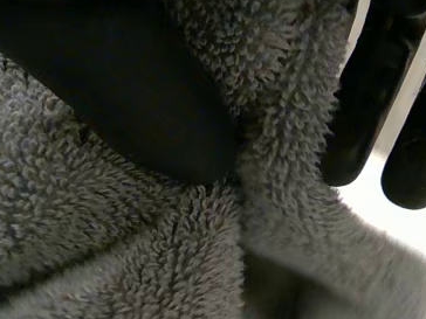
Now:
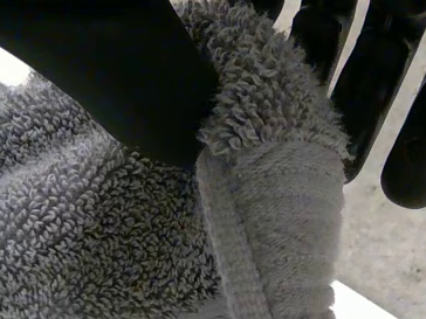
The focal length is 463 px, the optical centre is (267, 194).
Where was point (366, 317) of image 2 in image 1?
out of view
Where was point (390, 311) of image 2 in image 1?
out of view
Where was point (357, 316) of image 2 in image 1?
out of view
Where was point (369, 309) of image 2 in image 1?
out of view
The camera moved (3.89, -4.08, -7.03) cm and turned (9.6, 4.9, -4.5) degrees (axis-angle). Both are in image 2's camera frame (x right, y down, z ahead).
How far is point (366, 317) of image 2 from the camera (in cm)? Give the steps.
Same point in image 1: out of view, so can't triangulate
Depth ~ 63.8 cm
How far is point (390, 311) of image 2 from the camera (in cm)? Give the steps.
Same point in image 1: out of view, so can't triangulate
Depth ~ 67.9 cm
